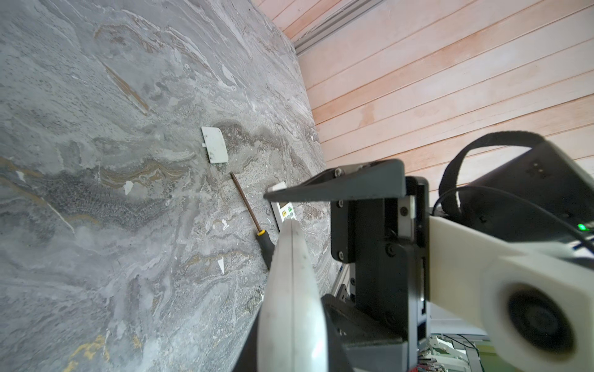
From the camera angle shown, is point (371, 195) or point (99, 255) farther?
point (99, 255)

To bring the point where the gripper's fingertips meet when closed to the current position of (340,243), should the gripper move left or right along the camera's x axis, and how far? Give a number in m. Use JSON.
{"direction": "right", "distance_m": 0.041}

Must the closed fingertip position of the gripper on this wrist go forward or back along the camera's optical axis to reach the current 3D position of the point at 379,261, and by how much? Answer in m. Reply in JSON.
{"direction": "forward", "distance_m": 0.047}

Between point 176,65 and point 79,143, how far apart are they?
15.4 cm

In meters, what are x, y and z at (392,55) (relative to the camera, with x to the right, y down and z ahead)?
(0.323, -0.402, 0.657)

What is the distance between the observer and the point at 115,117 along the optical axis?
0.646ft

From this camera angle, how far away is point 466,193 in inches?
6.40

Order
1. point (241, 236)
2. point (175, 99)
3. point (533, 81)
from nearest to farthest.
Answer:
point (175, 99)
point (241, 236)
point (533, 81)

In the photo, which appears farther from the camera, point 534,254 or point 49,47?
point 49,47

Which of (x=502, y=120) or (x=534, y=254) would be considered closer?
(x=534, y=254)

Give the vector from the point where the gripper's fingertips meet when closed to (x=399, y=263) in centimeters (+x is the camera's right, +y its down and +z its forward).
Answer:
(6.8, -1.0, 3.5)

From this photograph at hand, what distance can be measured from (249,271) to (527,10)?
0.874m

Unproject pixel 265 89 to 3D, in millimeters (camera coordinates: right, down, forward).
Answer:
(-57, -215, 466)

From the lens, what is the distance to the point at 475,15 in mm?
563

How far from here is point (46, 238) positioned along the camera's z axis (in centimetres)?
14.4

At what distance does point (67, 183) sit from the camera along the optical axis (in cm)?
15.9

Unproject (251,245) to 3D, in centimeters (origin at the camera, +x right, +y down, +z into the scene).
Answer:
(-6.1, 7.6, 32.0)

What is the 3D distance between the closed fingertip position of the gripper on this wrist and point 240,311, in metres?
0.216

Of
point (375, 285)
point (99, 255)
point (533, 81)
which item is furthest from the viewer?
point (533, 81)

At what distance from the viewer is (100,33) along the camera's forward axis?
20.1 cm

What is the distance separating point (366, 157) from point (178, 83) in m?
0.633

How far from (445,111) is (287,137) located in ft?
1.645

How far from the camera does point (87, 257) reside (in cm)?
16.0

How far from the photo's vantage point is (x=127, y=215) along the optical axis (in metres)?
0.188

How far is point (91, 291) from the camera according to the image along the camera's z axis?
0.157m

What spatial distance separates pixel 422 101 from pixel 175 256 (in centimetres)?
75.8

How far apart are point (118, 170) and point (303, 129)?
495 mm
